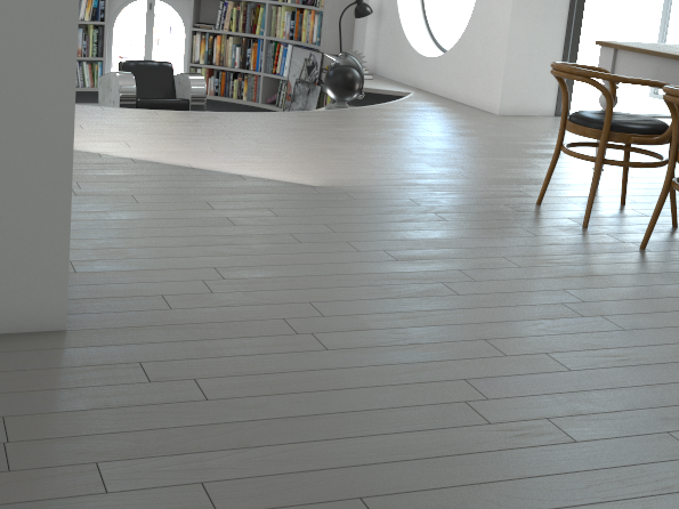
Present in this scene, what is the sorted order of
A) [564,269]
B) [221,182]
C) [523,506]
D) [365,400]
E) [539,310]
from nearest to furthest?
[523,506] → [365,400] → [539,310] → [564,269] → [221,182]

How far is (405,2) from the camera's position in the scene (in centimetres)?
945

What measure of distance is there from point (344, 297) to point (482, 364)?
629 millimetres

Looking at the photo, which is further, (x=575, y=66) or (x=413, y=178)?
(x=413, y=178)

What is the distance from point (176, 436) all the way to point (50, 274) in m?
0.76

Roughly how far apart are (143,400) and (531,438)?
1.00m

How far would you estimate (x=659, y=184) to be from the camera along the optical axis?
19.5 ft

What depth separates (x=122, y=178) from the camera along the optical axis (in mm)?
4888

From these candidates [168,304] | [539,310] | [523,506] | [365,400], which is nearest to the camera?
[523,506]

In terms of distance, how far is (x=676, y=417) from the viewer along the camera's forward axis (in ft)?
9.55

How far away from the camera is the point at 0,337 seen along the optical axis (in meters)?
2.93

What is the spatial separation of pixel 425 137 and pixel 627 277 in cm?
281

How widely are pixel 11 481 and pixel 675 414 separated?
1779mm

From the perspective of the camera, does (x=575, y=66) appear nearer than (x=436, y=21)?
Yes

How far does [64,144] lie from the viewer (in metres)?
2.85

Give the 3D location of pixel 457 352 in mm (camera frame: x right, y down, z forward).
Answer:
(357, 295, 3194)

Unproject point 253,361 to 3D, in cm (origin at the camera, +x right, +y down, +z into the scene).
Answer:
(-25, 31, 296)

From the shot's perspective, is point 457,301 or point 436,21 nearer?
point 457,301

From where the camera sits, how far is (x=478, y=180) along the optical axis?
5591mm

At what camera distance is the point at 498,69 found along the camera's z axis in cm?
795

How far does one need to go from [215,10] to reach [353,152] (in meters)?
5.65

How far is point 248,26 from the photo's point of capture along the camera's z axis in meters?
10.7

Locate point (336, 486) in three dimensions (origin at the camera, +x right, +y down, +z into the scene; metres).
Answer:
(-0.01, 0.52, 2.35)
